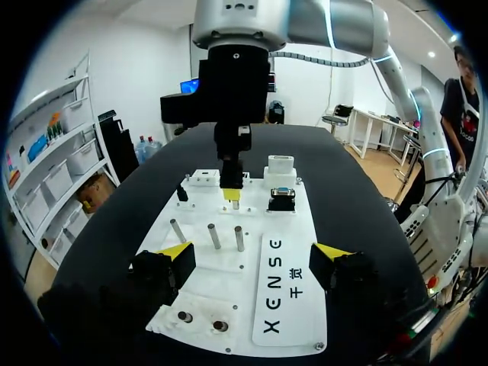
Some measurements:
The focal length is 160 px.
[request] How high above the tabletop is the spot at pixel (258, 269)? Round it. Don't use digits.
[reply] zero centimetres
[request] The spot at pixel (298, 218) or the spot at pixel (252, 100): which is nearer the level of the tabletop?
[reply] the spot at pixel (298, 218)
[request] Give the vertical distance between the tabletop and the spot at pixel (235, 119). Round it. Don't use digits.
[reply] fifteen centimetres
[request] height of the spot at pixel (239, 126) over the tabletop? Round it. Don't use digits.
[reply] fourteen centimetres
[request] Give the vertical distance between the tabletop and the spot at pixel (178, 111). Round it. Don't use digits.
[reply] seventeen centimetres
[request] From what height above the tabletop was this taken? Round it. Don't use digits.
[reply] eighteen centimetres
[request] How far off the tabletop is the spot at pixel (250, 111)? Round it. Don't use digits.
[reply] sixteen centimetres
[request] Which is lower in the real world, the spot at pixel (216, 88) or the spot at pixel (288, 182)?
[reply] the spot at pixel (288, 182)
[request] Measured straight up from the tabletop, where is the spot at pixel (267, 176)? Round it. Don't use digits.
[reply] three centimetres
